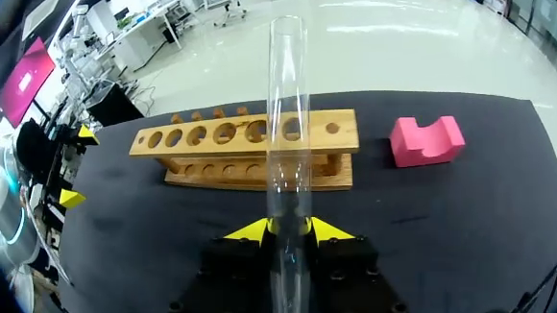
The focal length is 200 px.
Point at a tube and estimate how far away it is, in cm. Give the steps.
Pixel: (289, 156)
Endpoints: (268, 186), (310, 186)
Span in pixels = 310 - 268 = 42 px
Actual span ≈ 2.0 cm
Depth = focal length × actual span / span in pixels = 200 × 2.0 / 42 = 9.5 cm
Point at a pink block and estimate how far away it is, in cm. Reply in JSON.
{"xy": [436, 143], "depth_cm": 18.7}
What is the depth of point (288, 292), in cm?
8.4
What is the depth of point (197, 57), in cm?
216.1
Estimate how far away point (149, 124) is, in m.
0.330
